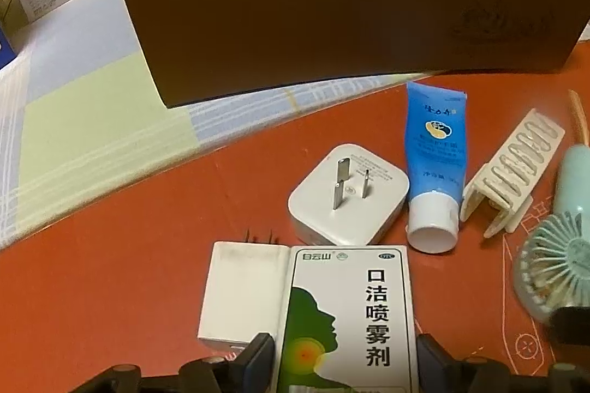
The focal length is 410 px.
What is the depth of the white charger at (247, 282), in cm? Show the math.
Real span ≈ 5.2 cm
Edge pixels: (235, 350), (254, 243)
Apparent span = √((254 − 235)² + (350 − 243)²) = 109 px
Depth = focal length × real span ÷ apparent span = 410 × 5.2 ÷ 109 = 19.6 cm
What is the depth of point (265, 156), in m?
0.25
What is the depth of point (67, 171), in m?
0.23
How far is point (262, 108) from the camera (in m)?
0.26
